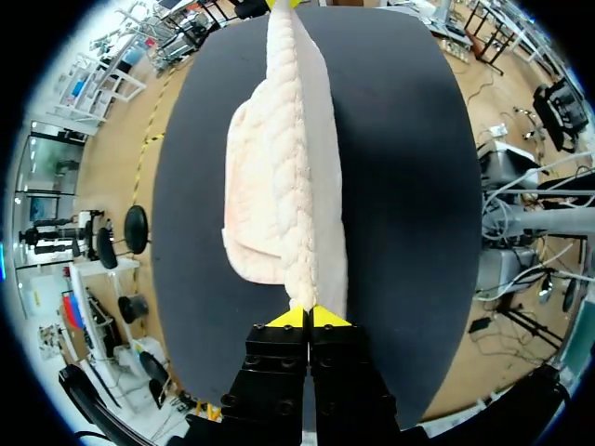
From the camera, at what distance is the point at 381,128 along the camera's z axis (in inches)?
10.60

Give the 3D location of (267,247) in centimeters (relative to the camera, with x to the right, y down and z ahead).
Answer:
(-5.6, 2.6, 28.7)

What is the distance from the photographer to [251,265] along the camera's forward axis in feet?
0.957

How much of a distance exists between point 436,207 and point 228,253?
13.44 inches

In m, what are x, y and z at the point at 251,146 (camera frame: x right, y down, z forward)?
(-0.089, -0.139, 0.298)

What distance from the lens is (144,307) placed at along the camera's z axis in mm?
1171

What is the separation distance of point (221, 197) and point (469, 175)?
438 millimetres

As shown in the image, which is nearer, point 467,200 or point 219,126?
point 467,200

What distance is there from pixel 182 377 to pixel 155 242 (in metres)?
0.389

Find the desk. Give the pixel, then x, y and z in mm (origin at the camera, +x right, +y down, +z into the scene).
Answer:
(400,186), at (143, -66, 268)

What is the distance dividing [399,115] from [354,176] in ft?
0.462

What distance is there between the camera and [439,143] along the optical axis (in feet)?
0.827

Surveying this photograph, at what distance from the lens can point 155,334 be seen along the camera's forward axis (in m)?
1.209

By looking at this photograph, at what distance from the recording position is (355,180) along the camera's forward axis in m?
0.279

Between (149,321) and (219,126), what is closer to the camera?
(219,126)

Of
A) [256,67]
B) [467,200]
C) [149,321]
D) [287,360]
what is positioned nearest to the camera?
[287,360]

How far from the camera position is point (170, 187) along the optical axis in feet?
1.114

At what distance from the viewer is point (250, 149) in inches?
11.74
